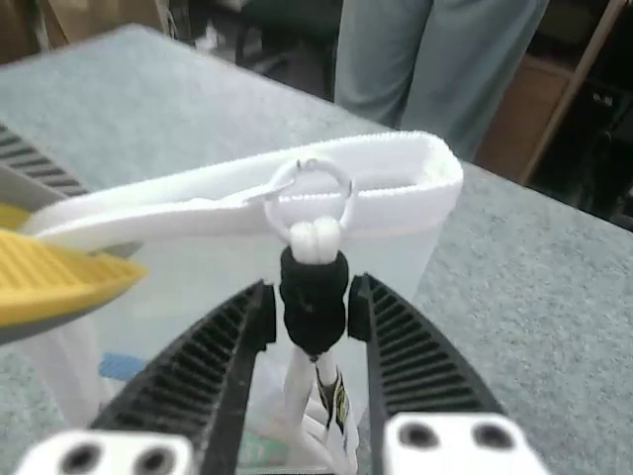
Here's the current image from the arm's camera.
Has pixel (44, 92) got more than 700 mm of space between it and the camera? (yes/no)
No.
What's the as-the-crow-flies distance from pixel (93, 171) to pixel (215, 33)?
1652 mm.
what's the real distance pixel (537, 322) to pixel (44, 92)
570 mm.
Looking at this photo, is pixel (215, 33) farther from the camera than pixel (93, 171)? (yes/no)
Yes.
